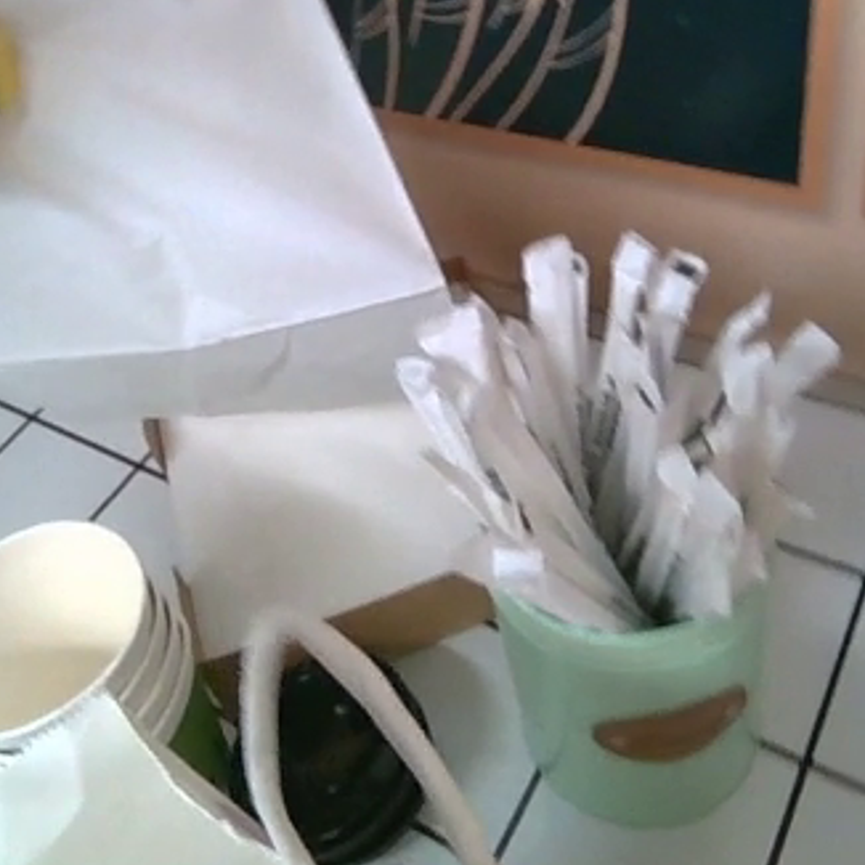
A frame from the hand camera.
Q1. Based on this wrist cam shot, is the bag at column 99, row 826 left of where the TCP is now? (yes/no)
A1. yes

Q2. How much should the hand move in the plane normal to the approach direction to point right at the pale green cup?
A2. 8.0 cm right / 22.9 cm down

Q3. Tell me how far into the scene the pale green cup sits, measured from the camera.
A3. roughly 37.1 cm

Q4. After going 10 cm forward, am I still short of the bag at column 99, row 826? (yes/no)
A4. no

